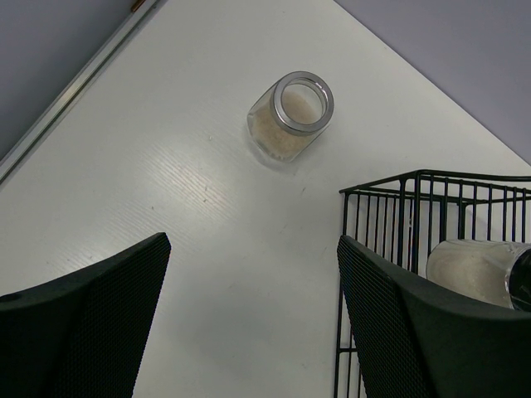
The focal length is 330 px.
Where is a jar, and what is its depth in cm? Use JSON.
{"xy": [294, 111], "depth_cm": 34.6}
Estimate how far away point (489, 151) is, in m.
0.50
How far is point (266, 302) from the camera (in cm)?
42.1
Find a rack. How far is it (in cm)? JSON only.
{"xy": [460, 207], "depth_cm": 44.4}
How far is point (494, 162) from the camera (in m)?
0.50
